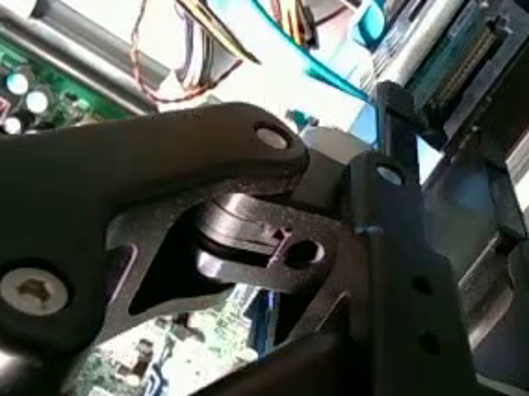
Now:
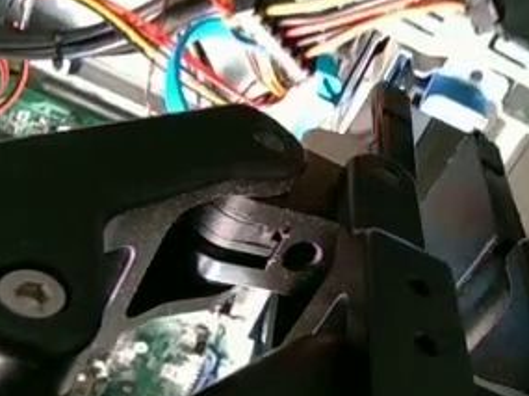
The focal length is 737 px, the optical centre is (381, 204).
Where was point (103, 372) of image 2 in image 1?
hidden
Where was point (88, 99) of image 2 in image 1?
[51, 51]
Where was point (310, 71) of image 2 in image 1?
out of view
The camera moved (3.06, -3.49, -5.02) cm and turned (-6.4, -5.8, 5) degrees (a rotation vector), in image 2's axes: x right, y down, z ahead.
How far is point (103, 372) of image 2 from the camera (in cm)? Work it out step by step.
Same point in image 1: hidden, so can't triangulate
Depth ≈ 42.1 cm
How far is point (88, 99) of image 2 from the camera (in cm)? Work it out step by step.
Same point in image 1: (51, 51)
Lens distortion: small
Corrected for the turn = (51, 51) rotated by (6.4, 5.8, -5) degrees = (114, -3)
Parallax in y = -3 − 99 = -102 px
Pixels from centre = -3 − 204 = -207 px
Depth = (focal length × move down − pixels from centre × move ahead) / parallax = (737 × (-3.49) − (-207) × (-5.02)) / (-102) = (-2572.13 − 1039.14) / (-102) = -3611.27 / (-102) = 35.4 cm
